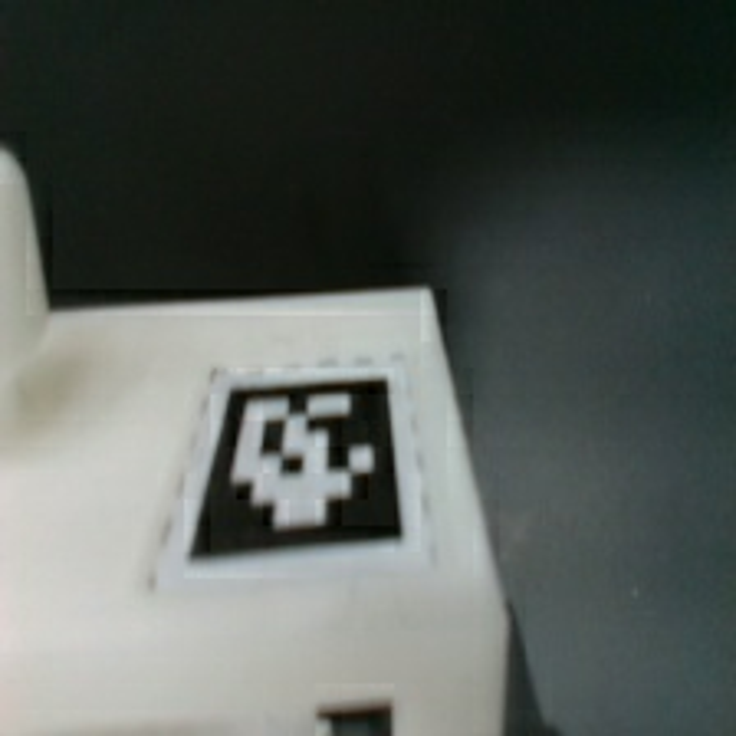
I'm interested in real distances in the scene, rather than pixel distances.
Q: What distance is there between the spot at (60,31) and the spot at (113,41)?
A: About 9 mm, straight-line.
Q: How far from the camera would you say the spot at (60,31) is?
A: 88 mm or so.
Q: What's the camera depth reading for the spot at (491,451)?
A: 106 mm or so.
